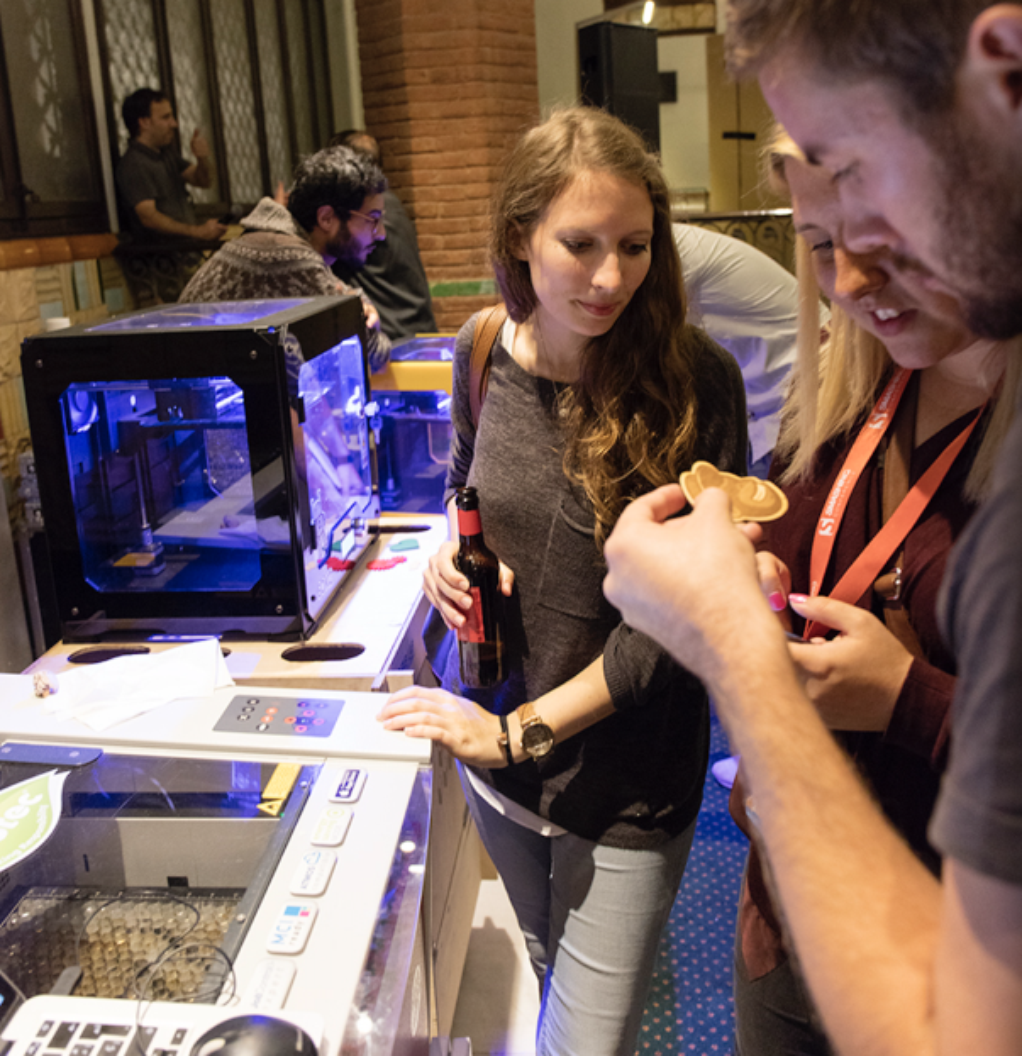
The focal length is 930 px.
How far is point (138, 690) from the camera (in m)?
1.373
